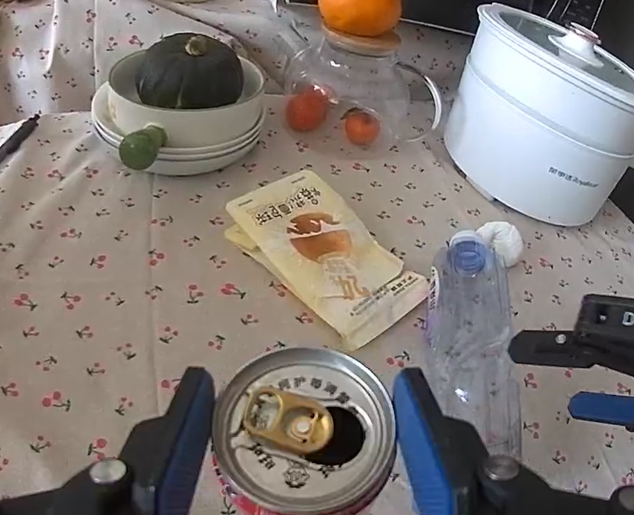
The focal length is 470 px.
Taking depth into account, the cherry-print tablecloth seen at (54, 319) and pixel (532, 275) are 404 millimeters apart.
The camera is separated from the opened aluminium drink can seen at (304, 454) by 99 millimeters.
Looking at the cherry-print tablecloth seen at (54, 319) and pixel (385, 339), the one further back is pixel (385, 339).
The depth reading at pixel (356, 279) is 349 millimeters.
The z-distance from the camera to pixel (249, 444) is 100 millimeters.
